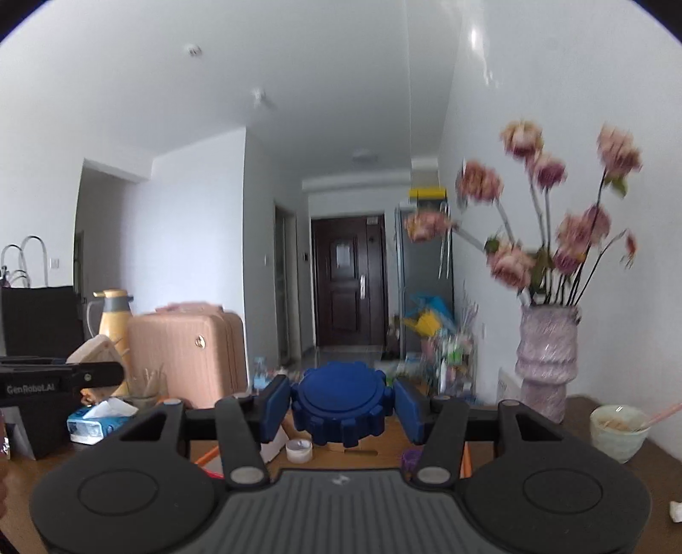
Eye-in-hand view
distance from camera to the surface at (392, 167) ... 411.1 cm
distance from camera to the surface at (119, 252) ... 315.0 cm
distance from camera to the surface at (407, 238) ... 304.3 cm
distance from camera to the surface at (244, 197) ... 288.1 cm
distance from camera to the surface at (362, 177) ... 441.2 cm
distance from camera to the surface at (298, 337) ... 429.1 cm
